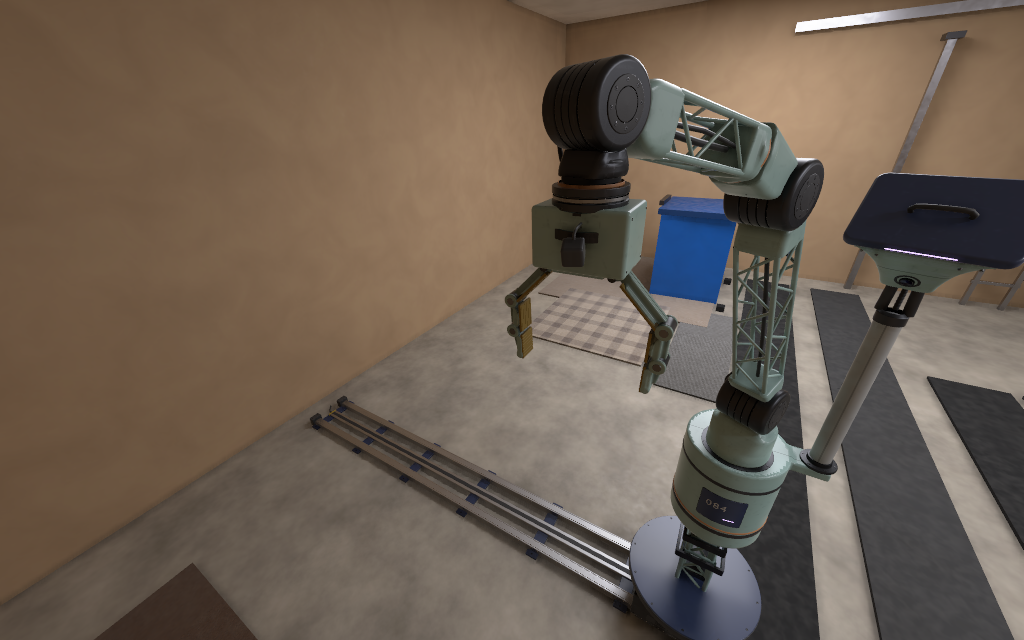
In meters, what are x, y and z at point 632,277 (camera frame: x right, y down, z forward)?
(0.145, -0.051, 0.449)

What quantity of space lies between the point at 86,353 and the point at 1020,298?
7611 mm

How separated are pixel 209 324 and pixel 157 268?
0.400 m

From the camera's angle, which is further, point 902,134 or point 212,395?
point 902,134

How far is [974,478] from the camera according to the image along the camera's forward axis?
2152mm

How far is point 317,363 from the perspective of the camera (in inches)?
114.09

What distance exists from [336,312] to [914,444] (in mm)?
4053

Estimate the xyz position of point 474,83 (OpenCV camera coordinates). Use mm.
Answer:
(-372, -2349, 3702)

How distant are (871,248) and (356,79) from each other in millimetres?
3084

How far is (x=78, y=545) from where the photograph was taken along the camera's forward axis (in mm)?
1943

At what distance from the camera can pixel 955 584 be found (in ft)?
5.446

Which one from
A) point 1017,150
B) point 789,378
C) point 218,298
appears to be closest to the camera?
point 218,298

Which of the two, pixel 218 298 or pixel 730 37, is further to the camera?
pixel 730 37

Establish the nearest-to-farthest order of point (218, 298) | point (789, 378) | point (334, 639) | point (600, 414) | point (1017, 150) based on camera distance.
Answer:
point (334, 639)
point (218, 298)
point (600, 414)
point (789, 378)
point (1017, 150)

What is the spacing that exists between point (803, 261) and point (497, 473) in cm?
474.6

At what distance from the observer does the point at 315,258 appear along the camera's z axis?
269.7 centimetres

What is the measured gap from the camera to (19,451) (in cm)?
170.0

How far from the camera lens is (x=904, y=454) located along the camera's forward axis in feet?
7.489

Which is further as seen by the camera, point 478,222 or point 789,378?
point 478,222

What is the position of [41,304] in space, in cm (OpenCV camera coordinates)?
(-209.6, -6.9, 166.0)

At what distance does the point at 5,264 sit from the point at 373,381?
2.019 m

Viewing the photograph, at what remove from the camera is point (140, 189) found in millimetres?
1848

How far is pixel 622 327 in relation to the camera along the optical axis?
3776 millimetres
